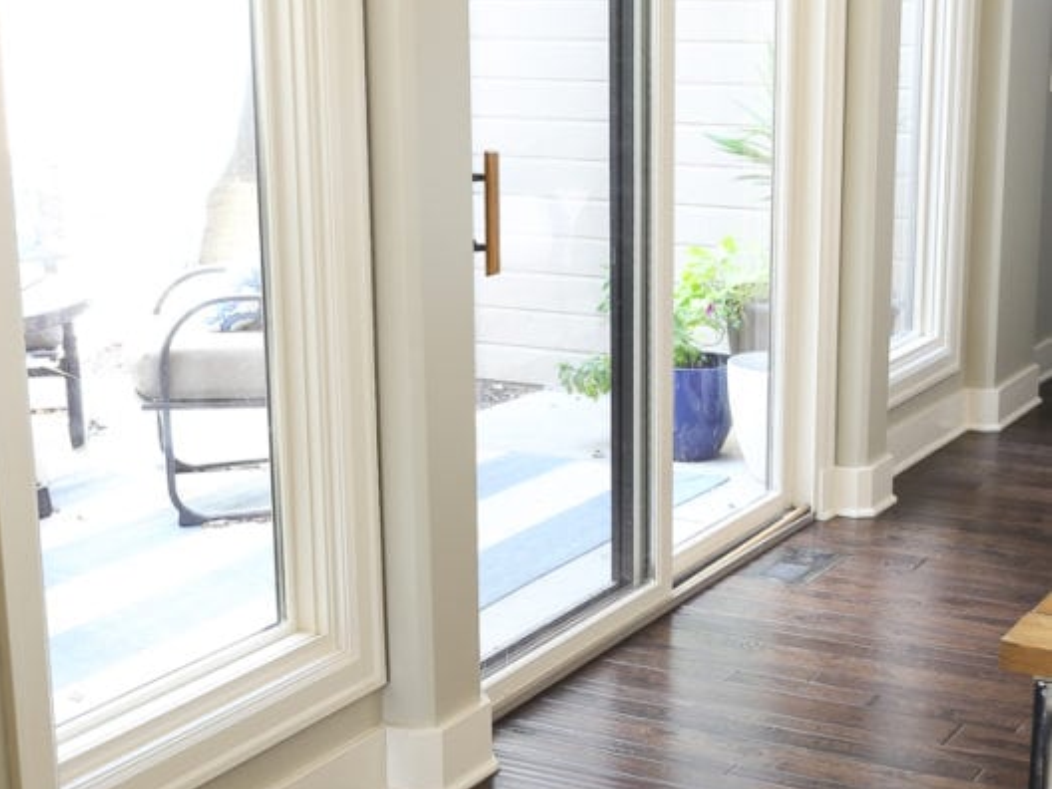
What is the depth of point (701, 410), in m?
5.477
